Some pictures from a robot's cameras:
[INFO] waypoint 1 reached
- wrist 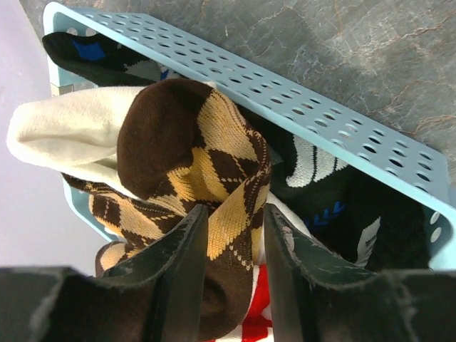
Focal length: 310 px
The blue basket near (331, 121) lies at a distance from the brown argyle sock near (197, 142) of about eight centimetres.
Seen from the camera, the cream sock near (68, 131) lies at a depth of fourteen centimetres.
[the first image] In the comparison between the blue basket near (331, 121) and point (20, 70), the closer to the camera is the blue basket near (331, 121).
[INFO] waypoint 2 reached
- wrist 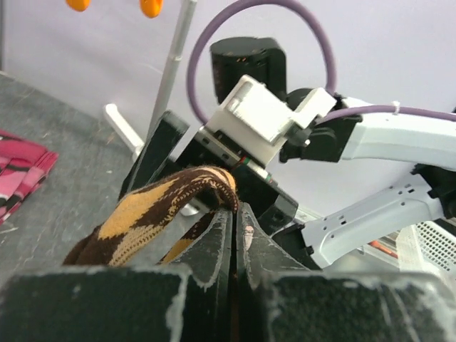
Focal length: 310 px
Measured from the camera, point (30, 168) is fifty-one centimetres away.
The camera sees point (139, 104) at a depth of seventy-six centimetres.
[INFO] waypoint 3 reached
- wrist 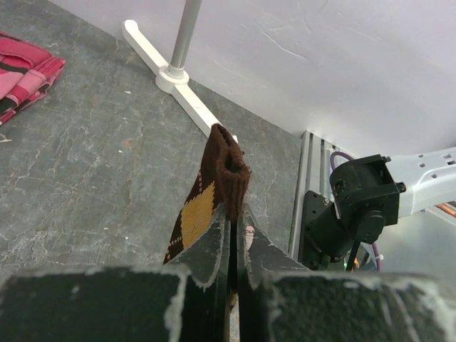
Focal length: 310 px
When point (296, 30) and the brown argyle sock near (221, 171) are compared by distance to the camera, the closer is the brown argyle sock near (221, 171).
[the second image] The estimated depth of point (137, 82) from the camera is seventy-three centimetres.
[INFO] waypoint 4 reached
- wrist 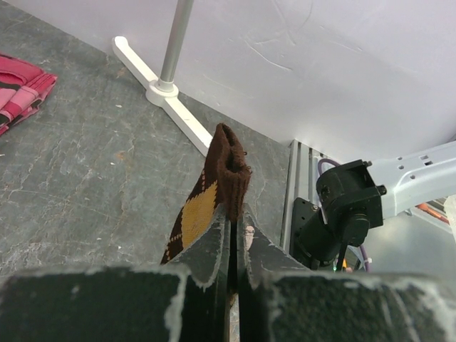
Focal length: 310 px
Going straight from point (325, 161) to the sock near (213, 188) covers fifty-nine centimetres.
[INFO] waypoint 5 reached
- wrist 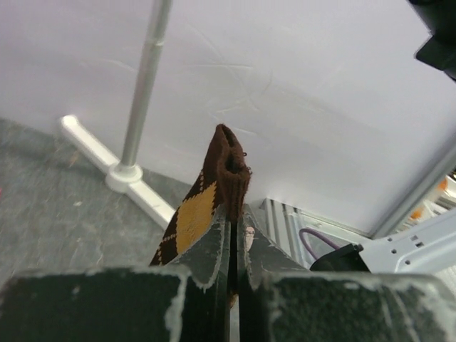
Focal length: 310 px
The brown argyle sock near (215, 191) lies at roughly fourteen centimetres from the camera.
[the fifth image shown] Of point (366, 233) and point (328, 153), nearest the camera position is point (328, 153).
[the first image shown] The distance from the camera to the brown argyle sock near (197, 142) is sixteen centimetres.
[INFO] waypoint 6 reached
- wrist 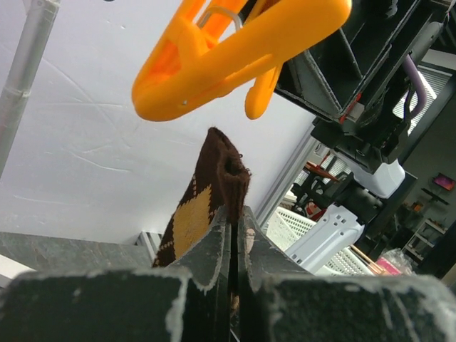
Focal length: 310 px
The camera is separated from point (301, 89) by sixteen centimetres.
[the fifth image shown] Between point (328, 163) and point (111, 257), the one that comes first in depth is point (111, 257).
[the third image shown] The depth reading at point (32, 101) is forty-one centimetres.
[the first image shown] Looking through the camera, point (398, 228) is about fifteen centimetres away.
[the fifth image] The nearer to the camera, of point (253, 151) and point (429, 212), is point (253, 151).
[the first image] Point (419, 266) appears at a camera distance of fourteen centimetres.
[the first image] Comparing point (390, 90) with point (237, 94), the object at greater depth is point (390, 90).
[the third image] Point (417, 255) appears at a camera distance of fifty-four centimetres.
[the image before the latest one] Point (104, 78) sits fifty-seven centimetres from the camera.
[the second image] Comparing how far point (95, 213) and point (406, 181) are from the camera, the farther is point (95, 213).
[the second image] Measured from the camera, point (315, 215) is eighty-three centimetres away.
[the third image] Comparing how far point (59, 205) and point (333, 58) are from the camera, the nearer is point (59, 205).
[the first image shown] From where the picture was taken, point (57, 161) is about fourteen centimetres away.
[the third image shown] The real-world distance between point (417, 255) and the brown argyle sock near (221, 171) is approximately fifty-five centimetres.
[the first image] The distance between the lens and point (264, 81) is twenty centimetres.
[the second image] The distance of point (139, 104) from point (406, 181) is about sixty centimetres.
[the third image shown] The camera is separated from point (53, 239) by thirty-one centimetres.
